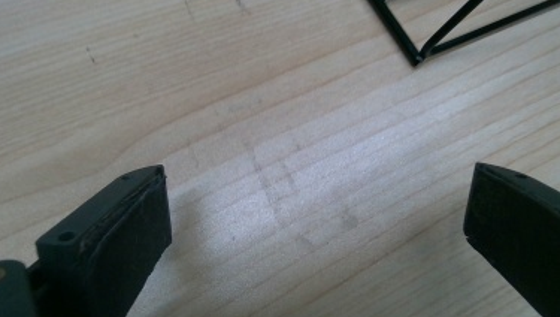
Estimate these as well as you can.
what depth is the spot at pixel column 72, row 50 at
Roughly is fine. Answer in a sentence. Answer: Its depth is about 130 mm.
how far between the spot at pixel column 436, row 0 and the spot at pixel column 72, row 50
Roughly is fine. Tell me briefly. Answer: Straight line: 154 mm.
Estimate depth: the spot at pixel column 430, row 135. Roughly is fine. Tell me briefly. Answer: Looks like 120 mm.
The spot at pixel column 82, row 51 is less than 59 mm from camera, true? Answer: No.
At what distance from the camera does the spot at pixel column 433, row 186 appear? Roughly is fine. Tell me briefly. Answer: Roughly 114 mm.
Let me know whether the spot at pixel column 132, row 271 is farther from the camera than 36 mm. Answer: Yes.
